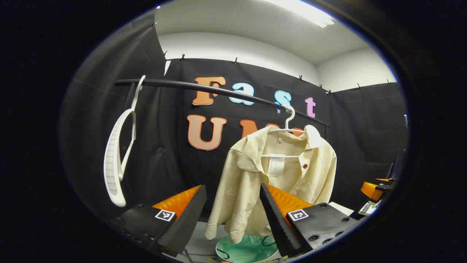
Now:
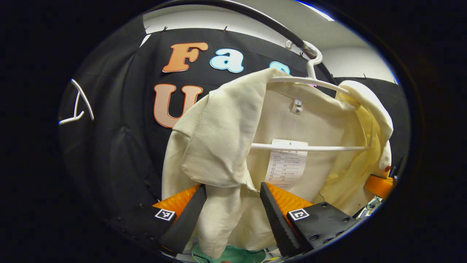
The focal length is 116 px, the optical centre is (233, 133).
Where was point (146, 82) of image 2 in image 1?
[177, 110]
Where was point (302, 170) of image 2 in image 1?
[283, 165]
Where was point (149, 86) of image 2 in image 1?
[181, 114]
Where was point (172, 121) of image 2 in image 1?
[204, 145]
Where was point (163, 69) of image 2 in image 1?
[193, 102]
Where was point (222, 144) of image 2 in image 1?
[257, 156]
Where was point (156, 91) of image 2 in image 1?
[189, 120]
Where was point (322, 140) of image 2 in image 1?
[293, 153]
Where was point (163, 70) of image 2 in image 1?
[193, 103]
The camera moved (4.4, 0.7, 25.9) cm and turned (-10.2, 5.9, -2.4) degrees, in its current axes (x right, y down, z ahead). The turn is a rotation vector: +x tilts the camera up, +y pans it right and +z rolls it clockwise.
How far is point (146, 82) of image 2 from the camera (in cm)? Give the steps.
Match in image 1: (177, 110)
Lens distortion: too large to triangulate
Depth by eye ≈ 59.2 cm
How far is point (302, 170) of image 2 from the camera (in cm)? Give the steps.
Match in image 1: (283, 165)
Lens distortion: too large to triangulate
Depth by eye ≈ 12.5 cm
